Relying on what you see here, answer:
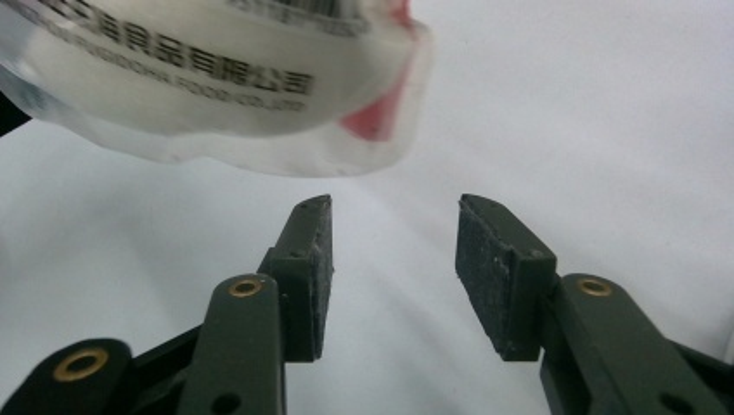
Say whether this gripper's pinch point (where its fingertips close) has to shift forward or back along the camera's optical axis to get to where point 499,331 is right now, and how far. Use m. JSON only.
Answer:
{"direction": "back", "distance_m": 0.034}

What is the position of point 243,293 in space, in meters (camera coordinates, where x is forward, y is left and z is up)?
(0.069, 0.023, -0.016)

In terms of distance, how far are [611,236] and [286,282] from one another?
0.145m

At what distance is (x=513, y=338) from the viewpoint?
3.00 inches

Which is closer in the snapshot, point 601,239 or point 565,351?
point 565,351

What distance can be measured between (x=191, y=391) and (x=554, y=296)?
2.47 inches

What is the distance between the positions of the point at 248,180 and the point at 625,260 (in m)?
0.195

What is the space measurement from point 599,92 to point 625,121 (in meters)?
0.025

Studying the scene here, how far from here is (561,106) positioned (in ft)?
0.672

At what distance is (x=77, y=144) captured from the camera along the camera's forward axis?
0.970 ft

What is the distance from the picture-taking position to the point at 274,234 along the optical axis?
199 millimetres

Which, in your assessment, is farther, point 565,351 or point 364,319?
point 364,319

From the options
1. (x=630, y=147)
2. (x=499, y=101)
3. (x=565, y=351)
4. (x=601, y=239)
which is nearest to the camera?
(x=565, y=351)

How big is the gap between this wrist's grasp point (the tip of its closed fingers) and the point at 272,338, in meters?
0.061

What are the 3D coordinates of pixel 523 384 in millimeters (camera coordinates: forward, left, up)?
(132, -56, -63)

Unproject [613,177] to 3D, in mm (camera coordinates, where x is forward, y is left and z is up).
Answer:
(172, -114, 14)

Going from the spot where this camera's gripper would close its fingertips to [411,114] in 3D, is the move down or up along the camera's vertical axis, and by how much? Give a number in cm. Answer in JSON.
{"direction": "up", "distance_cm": 6.3}

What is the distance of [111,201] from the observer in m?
0.246

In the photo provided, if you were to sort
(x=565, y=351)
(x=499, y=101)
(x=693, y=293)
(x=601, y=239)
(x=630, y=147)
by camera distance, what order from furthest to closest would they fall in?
(x=499, y=101)
(x=630, y=147)
(x=601, y=239)
(x=693, y=293)
(x=565, y=351)

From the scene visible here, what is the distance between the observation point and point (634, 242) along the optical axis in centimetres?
15.3

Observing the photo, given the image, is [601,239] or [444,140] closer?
[601,239]

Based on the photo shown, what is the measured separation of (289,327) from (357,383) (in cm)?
8.4

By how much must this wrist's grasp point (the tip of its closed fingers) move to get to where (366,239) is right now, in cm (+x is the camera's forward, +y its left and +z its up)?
(7.2, 0.9, -0.9)

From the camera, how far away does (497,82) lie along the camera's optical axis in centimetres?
22.8

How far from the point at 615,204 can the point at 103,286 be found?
0.859ft

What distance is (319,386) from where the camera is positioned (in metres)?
0.149

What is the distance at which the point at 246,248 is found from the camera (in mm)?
197
